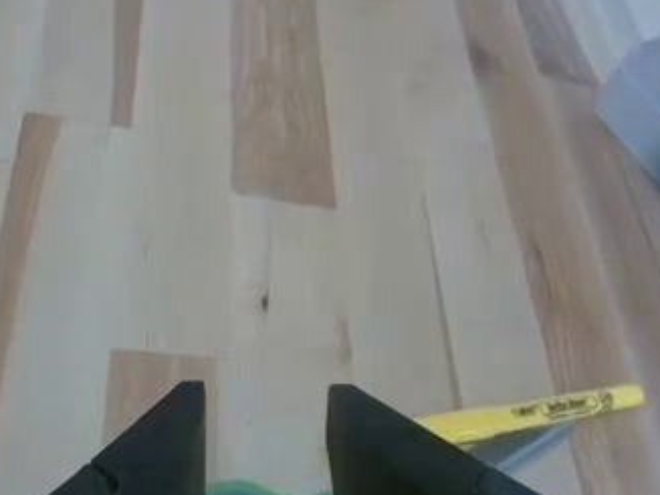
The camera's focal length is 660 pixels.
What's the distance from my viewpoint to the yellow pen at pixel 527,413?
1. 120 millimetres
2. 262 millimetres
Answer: 2.
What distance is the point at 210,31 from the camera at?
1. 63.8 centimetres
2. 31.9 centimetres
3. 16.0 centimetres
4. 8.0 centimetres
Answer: 2.
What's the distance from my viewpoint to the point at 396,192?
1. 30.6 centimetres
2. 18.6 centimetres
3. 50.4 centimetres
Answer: 1.
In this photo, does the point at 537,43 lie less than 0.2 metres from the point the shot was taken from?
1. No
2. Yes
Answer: 1.
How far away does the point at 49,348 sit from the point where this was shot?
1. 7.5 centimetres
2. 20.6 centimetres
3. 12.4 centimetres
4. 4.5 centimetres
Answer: 2.
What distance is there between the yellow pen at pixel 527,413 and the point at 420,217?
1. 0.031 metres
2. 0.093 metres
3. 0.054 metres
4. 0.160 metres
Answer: 2.
